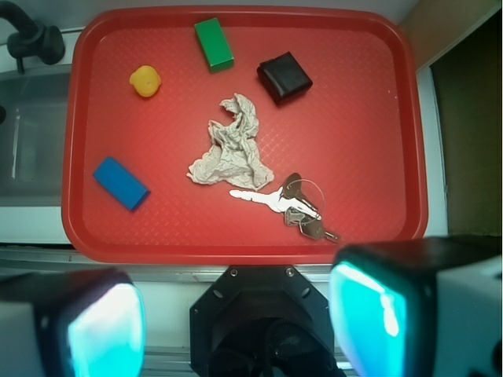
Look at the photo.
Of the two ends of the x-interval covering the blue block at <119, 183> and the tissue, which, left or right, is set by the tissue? Right
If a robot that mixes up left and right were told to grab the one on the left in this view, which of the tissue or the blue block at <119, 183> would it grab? The tissue
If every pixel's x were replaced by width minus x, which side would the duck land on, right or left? Right
